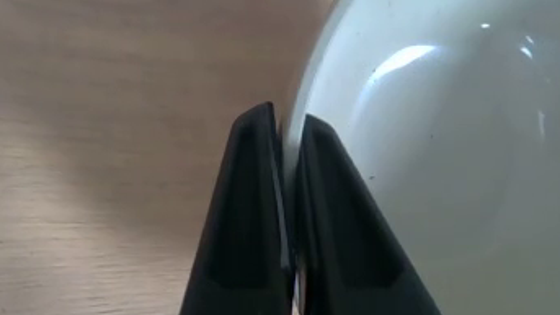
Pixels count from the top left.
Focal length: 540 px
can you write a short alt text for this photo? a black gripper with its fingers on either side of a white dish's rim, above a brown wood-look surface.
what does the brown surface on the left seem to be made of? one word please wood
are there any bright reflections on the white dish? yes, a few shiny spots
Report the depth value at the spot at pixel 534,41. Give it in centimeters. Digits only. 16.0
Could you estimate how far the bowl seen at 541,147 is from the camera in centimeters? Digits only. 16.9
